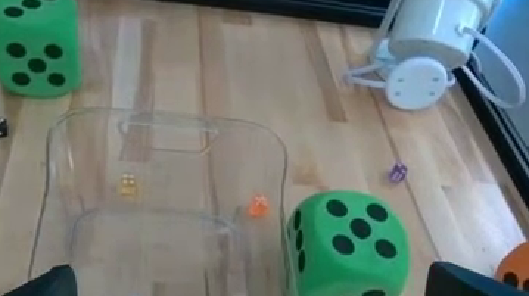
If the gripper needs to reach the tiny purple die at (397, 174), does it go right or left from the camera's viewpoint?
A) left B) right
B

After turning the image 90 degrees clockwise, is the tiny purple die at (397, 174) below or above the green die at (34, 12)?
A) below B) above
A

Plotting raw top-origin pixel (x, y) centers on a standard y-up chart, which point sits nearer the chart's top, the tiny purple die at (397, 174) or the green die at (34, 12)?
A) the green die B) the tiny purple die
B

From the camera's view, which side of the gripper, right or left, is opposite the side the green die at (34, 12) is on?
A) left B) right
B

